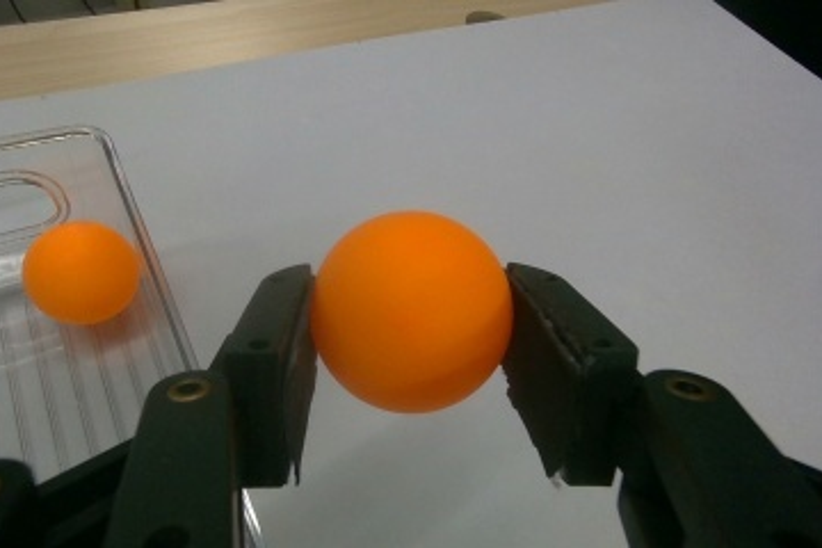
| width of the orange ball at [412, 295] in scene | 3.5 cm |
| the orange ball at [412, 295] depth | 7.3 cm |
